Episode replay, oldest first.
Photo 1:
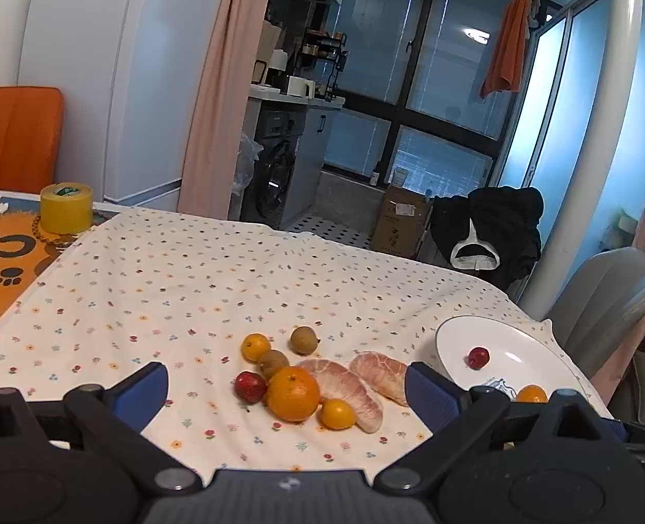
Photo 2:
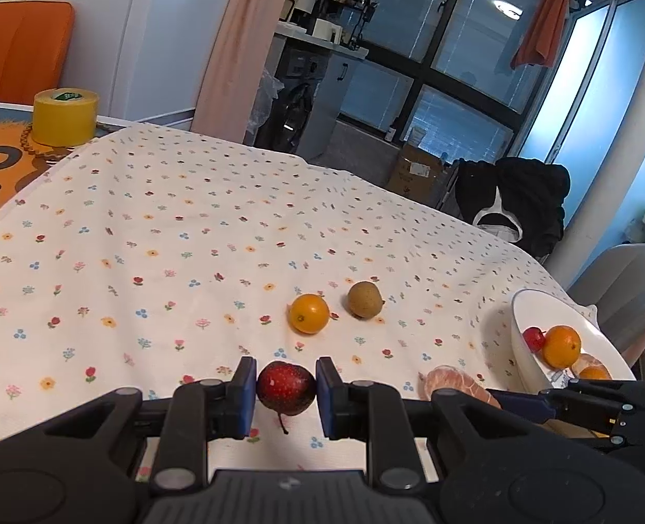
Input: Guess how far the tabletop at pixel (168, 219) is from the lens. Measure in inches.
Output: 11.6
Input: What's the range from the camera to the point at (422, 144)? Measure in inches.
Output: 107.2
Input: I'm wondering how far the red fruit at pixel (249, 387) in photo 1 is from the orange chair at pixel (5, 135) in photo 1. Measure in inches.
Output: 42.5
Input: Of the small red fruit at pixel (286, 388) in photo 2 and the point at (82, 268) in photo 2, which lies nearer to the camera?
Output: small red fruit at pixel (286, 388) in photo 2
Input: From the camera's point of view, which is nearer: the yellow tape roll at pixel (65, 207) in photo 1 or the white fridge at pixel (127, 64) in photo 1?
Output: yellow tape roll
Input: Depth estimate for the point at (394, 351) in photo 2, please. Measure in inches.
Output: 10.5
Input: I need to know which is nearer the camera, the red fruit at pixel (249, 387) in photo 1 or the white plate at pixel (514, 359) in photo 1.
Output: red fruit
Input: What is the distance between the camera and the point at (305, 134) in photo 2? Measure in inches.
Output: 87.3
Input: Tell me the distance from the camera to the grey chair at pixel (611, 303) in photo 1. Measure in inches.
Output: 38.3
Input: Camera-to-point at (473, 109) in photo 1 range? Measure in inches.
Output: 100.3
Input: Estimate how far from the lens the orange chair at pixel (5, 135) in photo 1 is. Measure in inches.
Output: 30.5
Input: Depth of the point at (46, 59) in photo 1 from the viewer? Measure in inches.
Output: 31.9
